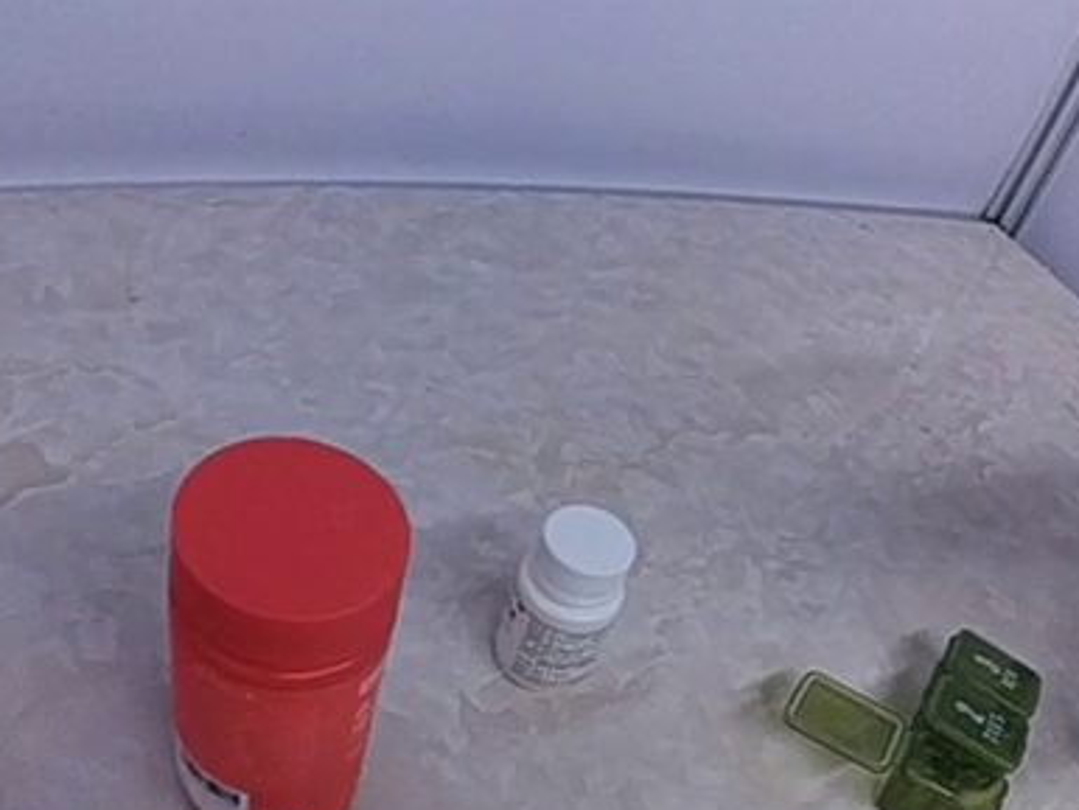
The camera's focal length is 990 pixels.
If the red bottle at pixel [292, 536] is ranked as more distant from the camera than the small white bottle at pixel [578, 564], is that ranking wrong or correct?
Wrong.
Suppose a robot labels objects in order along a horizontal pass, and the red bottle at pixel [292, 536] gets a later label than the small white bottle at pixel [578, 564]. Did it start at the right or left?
Right.
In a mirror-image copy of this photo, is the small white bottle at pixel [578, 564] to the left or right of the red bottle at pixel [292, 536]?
Left.
